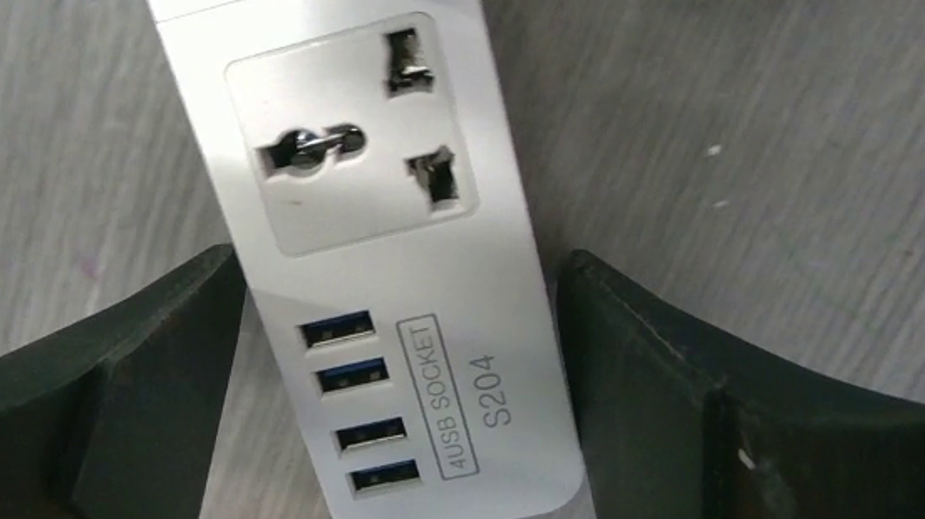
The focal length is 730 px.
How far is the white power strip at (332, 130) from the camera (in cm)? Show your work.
Actual size ≈ 4.7 cm
Opposite edges: (210, 173), (495, 73)
Size in pixels = √((495 - 210)² + (173 - 73)²) = 302 px
Distance = focal length · actual size / size in pixels = 730 · 4.7 / 302 = 11.4 cm
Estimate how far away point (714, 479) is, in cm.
7.2
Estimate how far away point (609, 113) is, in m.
0.143
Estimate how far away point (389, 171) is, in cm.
11.3
